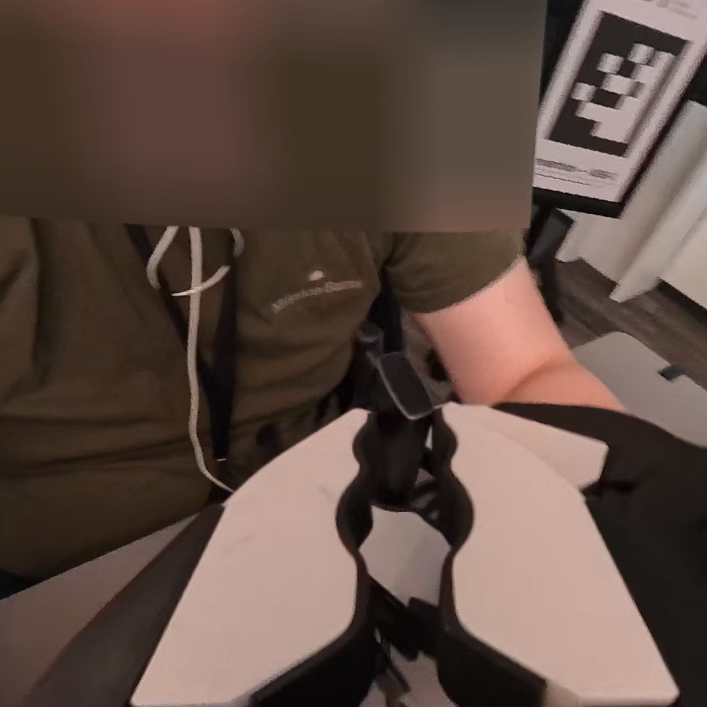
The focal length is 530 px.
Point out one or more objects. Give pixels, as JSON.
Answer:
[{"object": "black cable plug", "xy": [406, 395]}]

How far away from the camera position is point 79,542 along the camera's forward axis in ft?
1.268

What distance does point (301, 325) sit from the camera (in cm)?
41.5

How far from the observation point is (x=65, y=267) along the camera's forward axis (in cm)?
31.1

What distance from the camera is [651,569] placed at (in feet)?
0.237

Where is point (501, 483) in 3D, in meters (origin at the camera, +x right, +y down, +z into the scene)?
(0.029, 0.026, 0.095)

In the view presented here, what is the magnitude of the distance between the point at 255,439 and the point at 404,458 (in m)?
0.322

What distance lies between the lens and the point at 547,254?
1.605 m

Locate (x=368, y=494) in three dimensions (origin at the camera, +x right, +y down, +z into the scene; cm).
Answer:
(0.4, 3.0, 10.4)

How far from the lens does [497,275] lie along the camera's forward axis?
41.4 cm

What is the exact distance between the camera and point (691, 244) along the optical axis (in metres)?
2.530

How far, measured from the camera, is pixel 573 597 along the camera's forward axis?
0.224 feet
